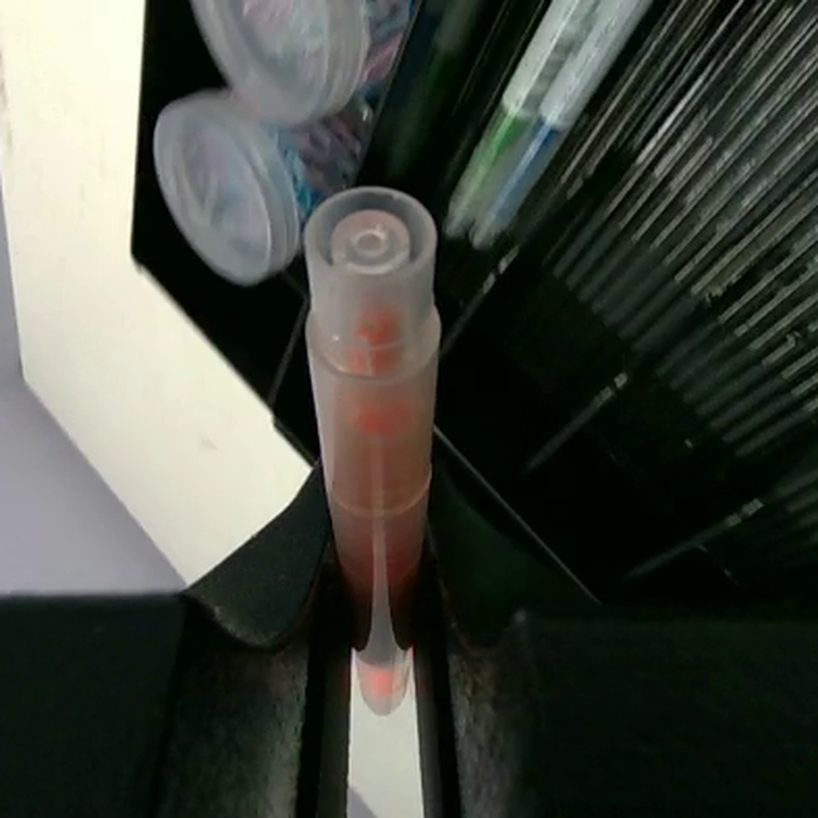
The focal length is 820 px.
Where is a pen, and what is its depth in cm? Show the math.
Pixel: (372, 374)
Edges: (320, 452), (430, 450)
Apparent size = √((430 − 320)² + (452 − 450)²) = 110 px
Physical size ≈ 1.3 cm
Depth = focal length × physical size ÷ apparent size = 820 × 1.3 ÷ 110 = 9.7 cm
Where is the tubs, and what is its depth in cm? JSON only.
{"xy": [275, 3], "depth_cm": 19.5}
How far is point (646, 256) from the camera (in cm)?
21.3
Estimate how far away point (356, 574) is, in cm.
11.3
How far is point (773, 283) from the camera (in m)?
0.193
